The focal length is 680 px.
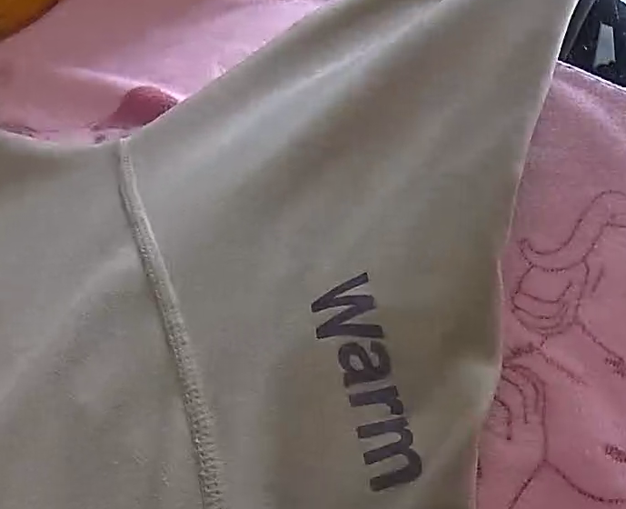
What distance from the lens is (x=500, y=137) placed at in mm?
240

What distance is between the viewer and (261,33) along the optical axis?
33.3 cm

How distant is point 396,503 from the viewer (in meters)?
0.155

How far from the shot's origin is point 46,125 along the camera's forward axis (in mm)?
311

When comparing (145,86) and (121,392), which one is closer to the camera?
(121,392)

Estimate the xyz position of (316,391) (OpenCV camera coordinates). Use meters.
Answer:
(0.001, 0.037, 0.180)

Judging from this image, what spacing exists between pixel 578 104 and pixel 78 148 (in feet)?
0.674

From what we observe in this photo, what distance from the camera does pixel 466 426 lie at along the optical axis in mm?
165

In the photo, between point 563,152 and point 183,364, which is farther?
point 563,152

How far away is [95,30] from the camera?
1.214 feet

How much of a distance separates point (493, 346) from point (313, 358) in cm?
5.0

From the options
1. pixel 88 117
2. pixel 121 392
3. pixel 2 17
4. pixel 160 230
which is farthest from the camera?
pixel 2 17

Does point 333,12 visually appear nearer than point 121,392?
No

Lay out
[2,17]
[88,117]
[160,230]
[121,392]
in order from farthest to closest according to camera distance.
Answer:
[2,17] → [88,117] → [160,230] → [121,392]

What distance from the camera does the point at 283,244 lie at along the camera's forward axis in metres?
0.219

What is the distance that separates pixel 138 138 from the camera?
10.79 inches

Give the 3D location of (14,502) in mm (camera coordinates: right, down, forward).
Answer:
(-88, 65, 172)

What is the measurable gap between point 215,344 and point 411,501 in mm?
74

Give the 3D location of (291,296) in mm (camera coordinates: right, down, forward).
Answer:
(-6, 12, 203)

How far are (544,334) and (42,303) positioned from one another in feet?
0.549

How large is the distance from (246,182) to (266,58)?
8.2 cm

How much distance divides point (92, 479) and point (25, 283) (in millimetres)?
93

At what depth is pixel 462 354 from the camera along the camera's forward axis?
181 millimetres
